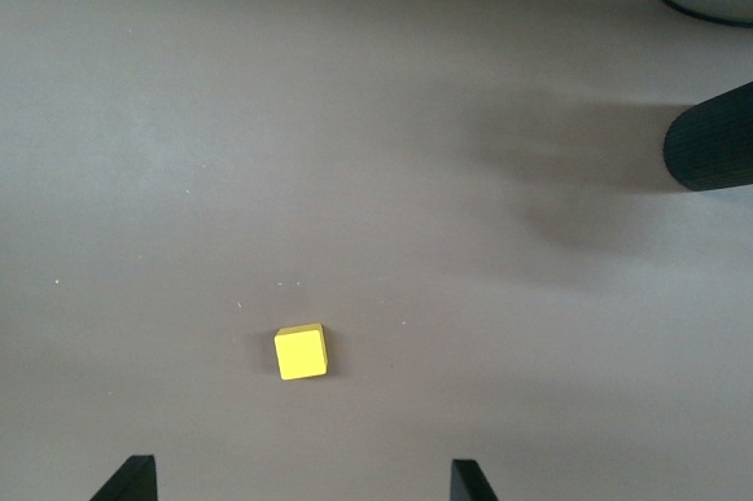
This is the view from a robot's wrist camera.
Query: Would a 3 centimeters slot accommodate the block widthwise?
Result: no
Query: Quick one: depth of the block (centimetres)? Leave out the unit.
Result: 54.3
